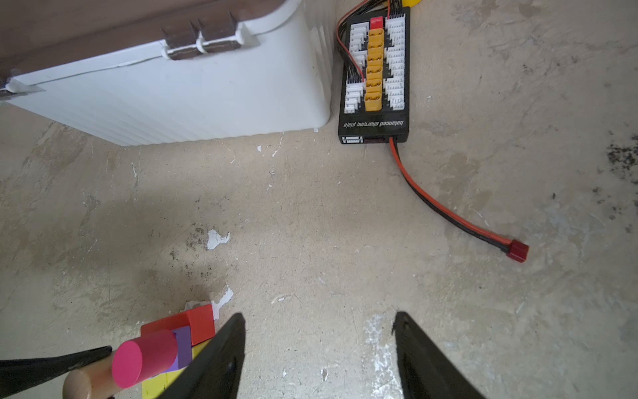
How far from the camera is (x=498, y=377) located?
16.7 centimetres

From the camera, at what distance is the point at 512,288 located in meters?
0.176

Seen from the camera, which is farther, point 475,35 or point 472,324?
point 475,35

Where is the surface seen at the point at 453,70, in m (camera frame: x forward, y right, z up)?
(0.226, 0.137, 0.120)

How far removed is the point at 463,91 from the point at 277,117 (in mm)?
184

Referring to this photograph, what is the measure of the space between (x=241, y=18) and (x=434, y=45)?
0.211m

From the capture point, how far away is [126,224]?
0.975 ft

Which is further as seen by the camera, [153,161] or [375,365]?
[153,161]

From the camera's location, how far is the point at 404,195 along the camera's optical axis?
0.213 m

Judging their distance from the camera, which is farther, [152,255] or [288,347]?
[152,255]

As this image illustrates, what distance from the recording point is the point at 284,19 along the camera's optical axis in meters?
0.125

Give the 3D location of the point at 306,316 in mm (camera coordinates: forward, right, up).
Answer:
(212, -11, -105)

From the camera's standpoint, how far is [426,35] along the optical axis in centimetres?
24.3

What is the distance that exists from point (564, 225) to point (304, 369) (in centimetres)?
24.3

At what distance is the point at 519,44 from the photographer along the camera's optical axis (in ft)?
0.706

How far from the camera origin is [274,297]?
8.83 inches

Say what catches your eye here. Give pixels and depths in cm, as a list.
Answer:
- pink cylinder [145, 357]: 16.5 cm
- black charging board [376, 75]: 22.1 cm

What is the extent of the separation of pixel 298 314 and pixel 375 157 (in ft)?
0.533
